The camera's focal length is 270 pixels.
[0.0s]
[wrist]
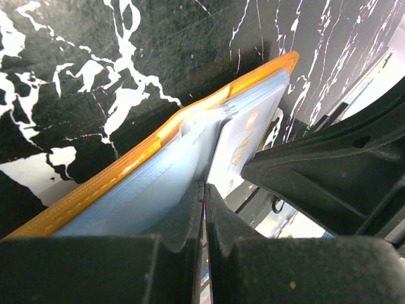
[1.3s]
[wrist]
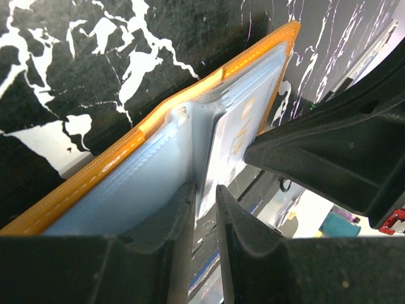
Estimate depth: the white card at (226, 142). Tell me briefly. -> 13.1 centimetres or so.
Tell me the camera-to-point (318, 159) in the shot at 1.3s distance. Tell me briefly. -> 15.9 centimetres from the camera.
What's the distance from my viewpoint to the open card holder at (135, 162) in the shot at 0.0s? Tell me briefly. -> The camera is 9.5 centimetres from the open card holder at (135, 162) in the shot at 0.0s.
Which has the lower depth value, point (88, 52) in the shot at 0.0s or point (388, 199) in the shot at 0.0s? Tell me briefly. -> Should be point (88, 52) in the shot at 0.0s.
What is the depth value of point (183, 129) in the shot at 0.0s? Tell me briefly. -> Close to 10.7 centimetres.
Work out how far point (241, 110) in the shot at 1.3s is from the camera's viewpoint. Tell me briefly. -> Depth: 12.3 centimetres.
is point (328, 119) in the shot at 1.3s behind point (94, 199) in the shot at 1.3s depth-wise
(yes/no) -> Yes
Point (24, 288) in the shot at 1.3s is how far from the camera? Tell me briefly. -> I'd estimate 3.0 centimetres.
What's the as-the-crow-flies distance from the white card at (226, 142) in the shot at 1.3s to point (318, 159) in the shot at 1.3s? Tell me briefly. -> Around 6.5 centimetres, point to point.
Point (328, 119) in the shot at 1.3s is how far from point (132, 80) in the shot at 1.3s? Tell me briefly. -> Just about 10.9 centimetres.
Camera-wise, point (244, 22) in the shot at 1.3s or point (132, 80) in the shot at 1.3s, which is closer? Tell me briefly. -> Point (132, 80) in the shot at 1.3s.
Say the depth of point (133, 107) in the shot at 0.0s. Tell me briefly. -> 9.1 centimetres or so.
